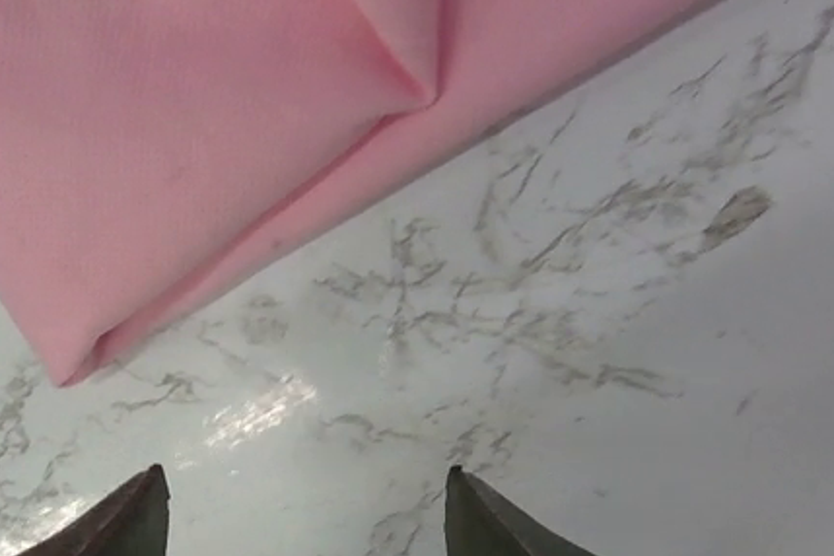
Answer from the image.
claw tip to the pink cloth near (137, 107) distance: 89mm
